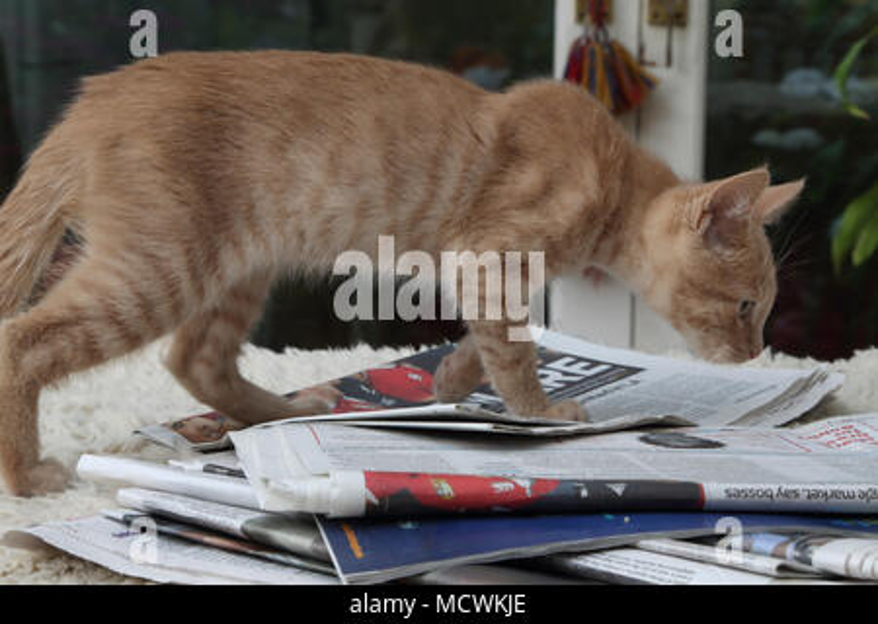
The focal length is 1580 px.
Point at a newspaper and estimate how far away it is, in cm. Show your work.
Pixel: (560, 379)
Endpoints: (139, 431), (841, 379)
Apparent size = √((841 − 139)² + (431 − 379)²) = 704 px
Physical size ≈ 34.0 cm
Distance = focal length × physical size / apparent size = 1580 × 34.0 / 704 = 76.3 cm
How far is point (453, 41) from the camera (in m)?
1.005
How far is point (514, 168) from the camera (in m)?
0.740
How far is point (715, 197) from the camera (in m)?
0.716
